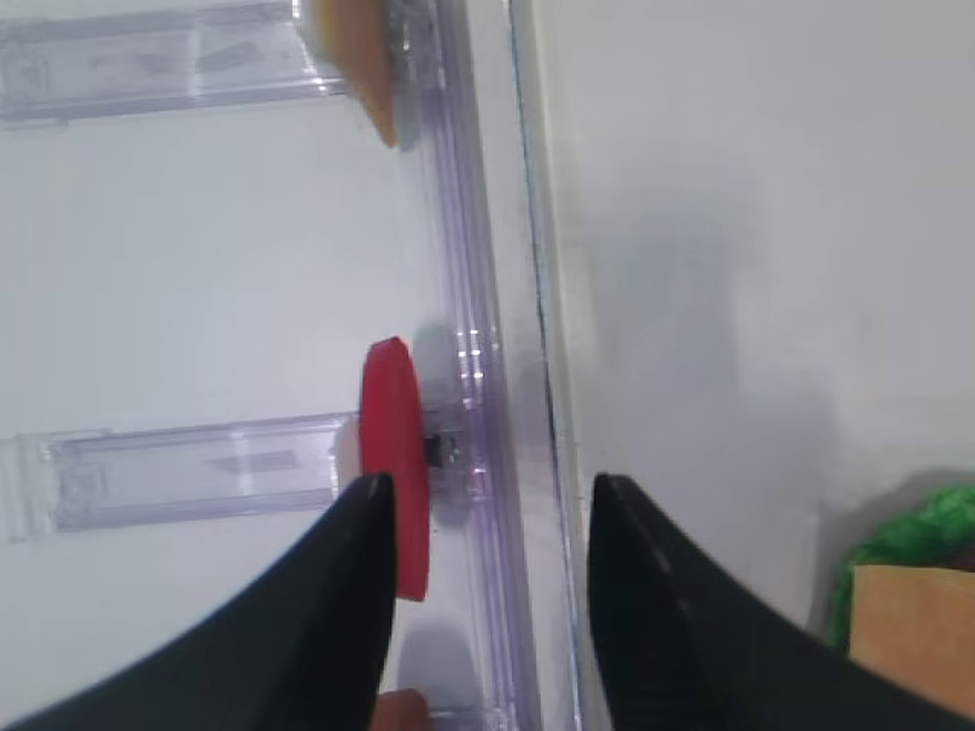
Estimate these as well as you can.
If I wanted my jaws lined up with the thin pale orange cheese near (911, 632), how far would I slide sideways? Round it.
About 0.13 metres to the right.
How far ahead, along the approach direction, is the thin pale orange cheese near (911, 632) from the gripper fingers? Round it.
Roughly 0.07 metres.
